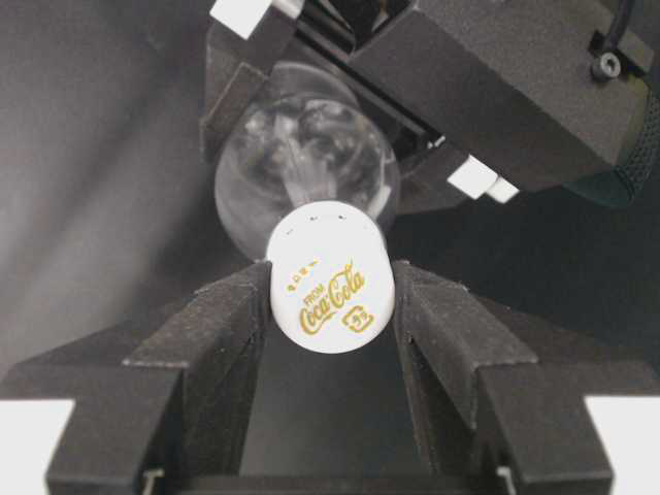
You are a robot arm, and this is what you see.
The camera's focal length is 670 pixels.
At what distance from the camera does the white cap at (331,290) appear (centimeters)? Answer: 16.0 cm
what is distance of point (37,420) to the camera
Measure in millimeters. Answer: 78 mm
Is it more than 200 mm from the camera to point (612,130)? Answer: no
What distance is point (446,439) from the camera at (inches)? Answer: 4.6 in
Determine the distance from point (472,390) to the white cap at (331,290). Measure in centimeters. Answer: 7.0 cm
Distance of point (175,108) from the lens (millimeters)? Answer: 332 mm
